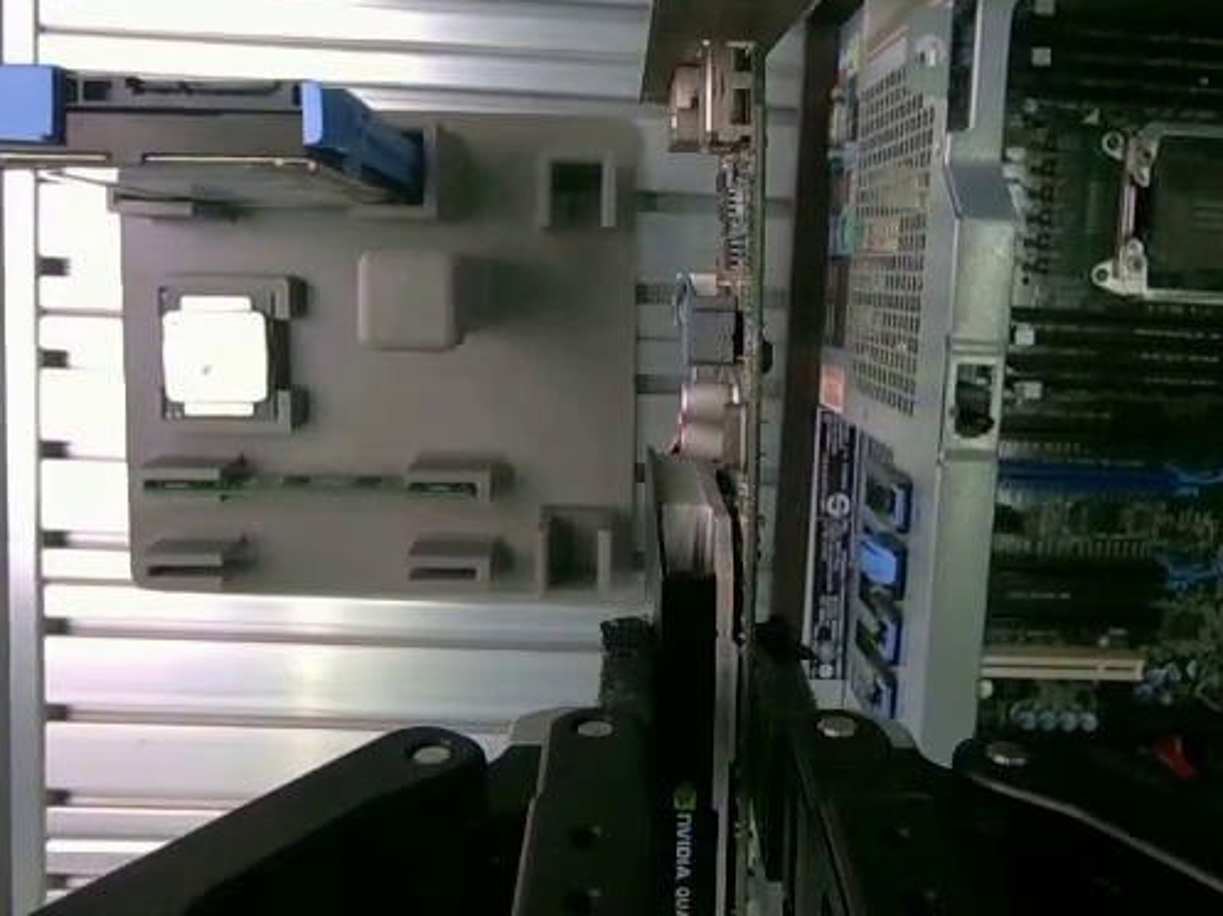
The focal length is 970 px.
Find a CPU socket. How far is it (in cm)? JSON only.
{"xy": [1202, 220], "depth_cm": 41.1}
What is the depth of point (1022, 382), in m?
0.41
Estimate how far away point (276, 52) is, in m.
0.41
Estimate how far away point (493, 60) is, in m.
0.42
